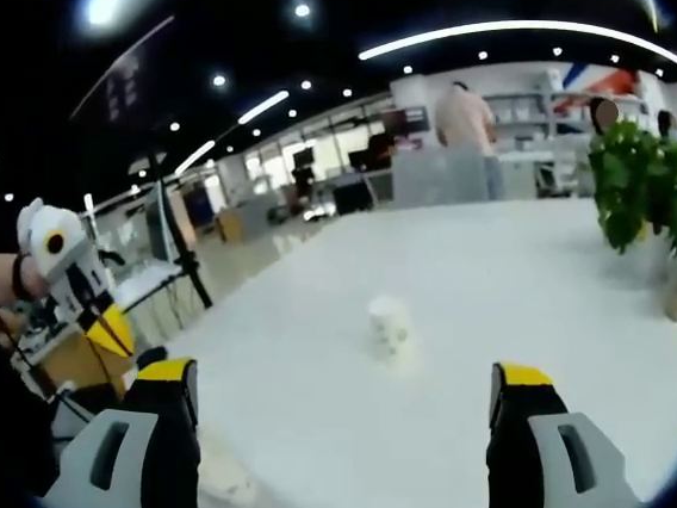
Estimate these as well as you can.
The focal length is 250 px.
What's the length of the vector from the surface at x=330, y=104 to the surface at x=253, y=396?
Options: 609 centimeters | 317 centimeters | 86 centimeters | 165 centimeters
609 centimeters
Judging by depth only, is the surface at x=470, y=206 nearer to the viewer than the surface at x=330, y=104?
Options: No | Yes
Yes
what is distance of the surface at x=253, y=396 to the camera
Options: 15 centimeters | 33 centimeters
33 centimeters
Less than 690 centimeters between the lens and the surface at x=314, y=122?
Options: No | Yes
Yes
